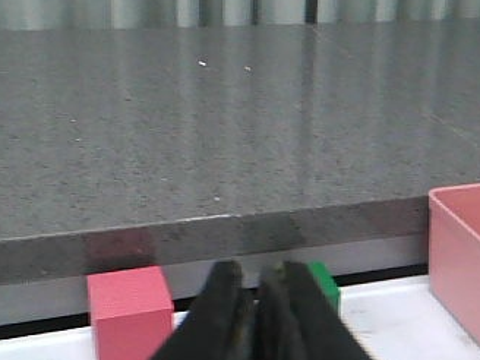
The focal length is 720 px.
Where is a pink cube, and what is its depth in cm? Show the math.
Location: (130, 300)
Opposite edges: (93, 328), (171, 317)
Size in the image = √((171 − 93)² + (328 − 317)²) = 79 px
Real size ≈ 5.8 cm
Distance from the camera = focal length × real size ÷ size in the image = 720 × 5.8 ÷ 79 = 52.9 cm
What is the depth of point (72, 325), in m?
0.62
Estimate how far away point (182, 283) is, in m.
0.63
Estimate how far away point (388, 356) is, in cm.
60.0
